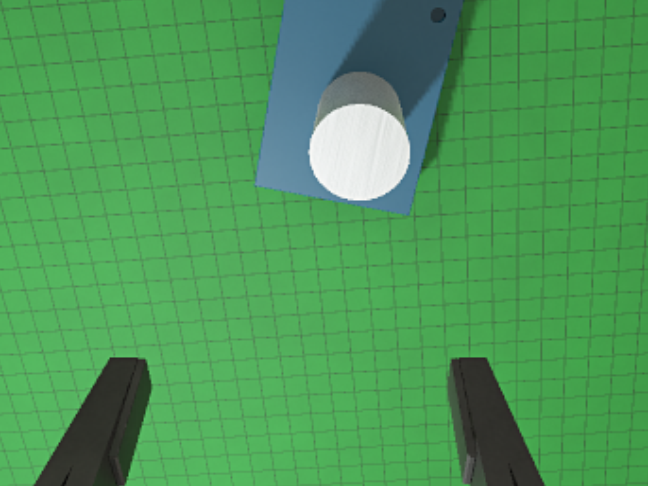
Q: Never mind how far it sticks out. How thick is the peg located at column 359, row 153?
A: 4.2 centimeters
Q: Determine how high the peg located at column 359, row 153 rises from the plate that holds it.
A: 6.8 centimeters
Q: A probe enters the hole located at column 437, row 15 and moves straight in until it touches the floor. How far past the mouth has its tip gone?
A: 0.6 centimeters
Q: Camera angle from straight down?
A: 25 degrees
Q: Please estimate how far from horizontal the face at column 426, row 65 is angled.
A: 0 degrees
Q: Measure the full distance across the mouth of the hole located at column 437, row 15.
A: 0.7 centimeters
